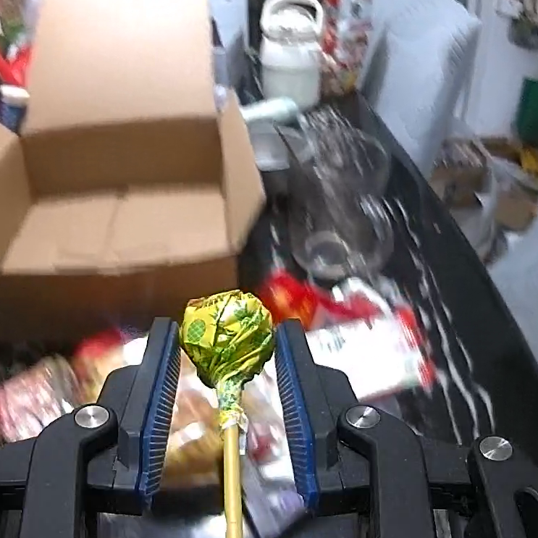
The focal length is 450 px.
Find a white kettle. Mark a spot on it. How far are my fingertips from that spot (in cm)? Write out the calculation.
Where the fingertips would meet: pixel (231, 336), depth ≈ 12.9 cm
White kettle: pixel (290, 18), depth ≈ 65.0 cm
Forward = object depth - fingertip depth = 65.0 - 12.9 = 52.1 cm
Right of the fingertips ≈ 9.8 cm
Down from the fingertips ≈ -34.3 cm
Straight-line distance = sqrt(forward^2 + right^2 + down^2) = sqrt(52.1^2 + 9.8^2 + (-34.3)^2) = 63.1 cm
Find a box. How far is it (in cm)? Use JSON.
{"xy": [125, 198], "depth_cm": 50.6}
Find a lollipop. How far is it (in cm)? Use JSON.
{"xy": [226, 331], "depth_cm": 11.2}
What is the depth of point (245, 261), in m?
0.414
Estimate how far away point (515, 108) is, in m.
1.871
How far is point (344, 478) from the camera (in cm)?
6.6
